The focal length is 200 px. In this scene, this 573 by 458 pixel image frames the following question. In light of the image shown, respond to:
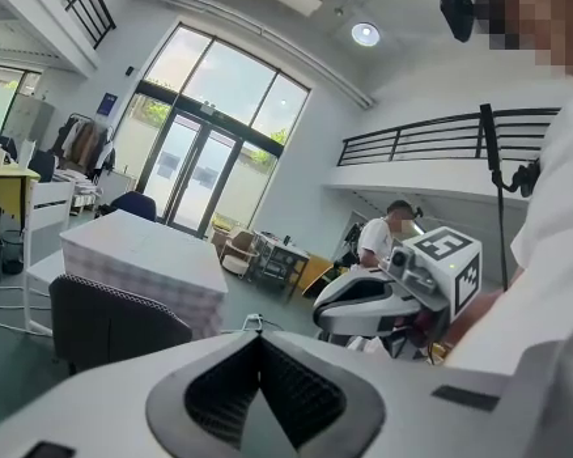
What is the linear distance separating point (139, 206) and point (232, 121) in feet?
10.630

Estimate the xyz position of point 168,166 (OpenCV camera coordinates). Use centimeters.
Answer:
(-244.6, -134.1, 360.7)

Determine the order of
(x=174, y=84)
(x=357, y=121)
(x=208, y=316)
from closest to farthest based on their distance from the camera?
(x=208, y=316), (x=174, y=84), (x=357, y=121)

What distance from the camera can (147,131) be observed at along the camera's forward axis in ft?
10.726

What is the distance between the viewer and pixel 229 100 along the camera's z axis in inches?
150.09

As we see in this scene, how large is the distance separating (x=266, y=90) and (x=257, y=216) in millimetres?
2959

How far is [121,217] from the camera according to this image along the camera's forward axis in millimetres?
918

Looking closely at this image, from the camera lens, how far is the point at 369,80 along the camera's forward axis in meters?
4.598

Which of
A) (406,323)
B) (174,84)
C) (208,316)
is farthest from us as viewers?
(174,84)

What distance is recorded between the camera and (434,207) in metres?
3.370

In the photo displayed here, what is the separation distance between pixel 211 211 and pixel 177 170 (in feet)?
3.755

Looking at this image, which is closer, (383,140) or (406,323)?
(406,323)

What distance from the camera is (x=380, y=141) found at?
12.809ft

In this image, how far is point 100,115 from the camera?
8.351 ft

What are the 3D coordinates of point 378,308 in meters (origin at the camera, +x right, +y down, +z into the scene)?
(0.090, 0.074, 0.176)

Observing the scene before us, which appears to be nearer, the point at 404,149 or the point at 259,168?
the point at 404,149

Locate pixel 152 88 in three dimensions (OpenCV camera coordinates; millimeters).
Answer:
(-2710, -3036, 3095)

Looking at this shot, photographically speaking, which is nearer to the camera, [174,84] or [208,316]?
[208,316]

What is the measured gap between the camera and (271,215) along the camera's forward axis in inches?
173.02

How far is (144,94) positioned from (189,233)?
3207 mm

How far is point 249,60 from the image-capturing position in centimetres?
379.2

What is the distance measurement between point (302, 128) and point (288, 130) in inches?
13.38

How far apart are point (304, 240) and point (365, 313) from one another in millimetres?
4662
